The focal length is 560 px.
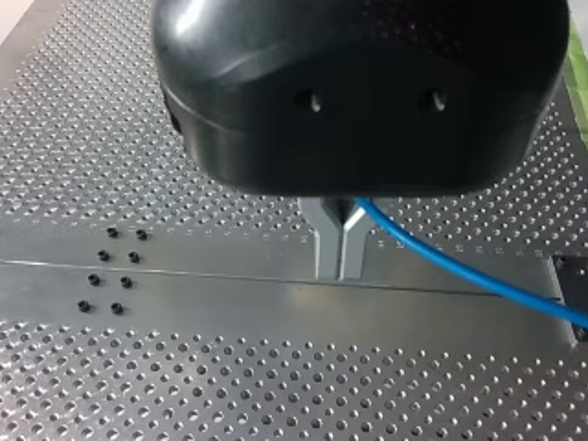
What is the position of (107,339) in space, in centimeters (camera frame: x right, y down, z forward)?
(-16.5, 10.5, 49.4)

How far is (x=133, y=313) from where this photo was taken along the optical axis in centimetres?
51.2

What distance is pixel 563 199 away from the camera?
62.1 centimetres

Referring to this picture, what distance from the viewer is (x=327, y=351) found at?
0.49 metres

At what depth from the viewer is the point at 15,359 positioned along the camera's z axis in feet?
1.58

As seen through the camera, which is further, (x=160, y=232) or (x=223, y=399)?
(x=160, y=232)

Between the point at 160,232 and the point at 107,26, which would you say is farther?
the point at 107,26

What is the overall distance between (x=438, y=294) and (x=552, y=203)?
192mm

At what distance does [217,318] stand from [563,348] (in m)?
0.31

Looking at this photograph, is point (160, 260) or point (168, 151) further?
point (168, 151)

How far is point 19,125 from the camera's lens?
0.69m

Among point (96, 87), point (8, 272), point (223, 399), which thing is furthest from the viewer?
point (96, 87)

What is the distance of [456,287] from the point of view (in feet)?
1.76

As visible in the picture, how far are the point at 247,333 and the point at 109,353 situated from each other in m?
0.12

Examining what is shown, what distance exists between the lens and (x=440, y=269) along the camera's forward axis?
553mm

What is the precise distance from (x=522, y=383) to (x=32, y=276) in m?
0.46

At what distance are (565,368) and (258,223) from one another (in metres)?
0.32

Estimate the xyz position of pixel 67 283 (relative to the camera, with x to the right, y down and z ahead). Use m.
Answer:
(-0.216, 0.061, 0.533)

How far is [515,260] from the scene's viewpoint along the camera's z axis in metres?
0.56

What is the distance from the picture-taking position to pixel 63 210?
597mm

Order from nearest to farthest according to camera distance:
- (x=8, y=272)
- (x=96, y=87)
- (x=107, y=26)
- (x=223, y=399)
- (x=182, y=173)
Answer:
(x=223, y=399), (x=8, y=272), (x=182, y=173), (x=96, y=87), (x=107, y=26)

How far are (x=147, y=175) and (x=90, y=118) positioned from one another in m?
0.13

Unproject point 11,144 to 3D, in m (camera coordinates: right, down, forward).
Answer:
(-0.333, -0.090, 0.668)
